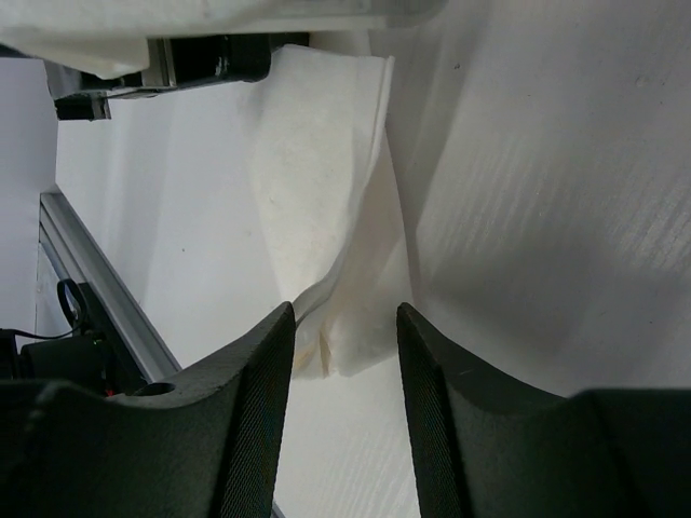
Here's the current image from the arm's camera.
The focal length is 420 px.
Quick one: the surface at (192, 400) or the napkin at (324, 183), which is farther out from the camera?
the napkin at (324, 183)
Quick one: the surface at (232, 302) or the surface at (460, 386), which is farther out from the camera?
the surface at (232, 302)
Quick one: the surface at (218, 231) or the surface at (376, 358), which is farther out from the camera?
the surface at (218, 231)
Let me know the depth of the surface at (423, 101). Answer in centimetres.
15.3 cm
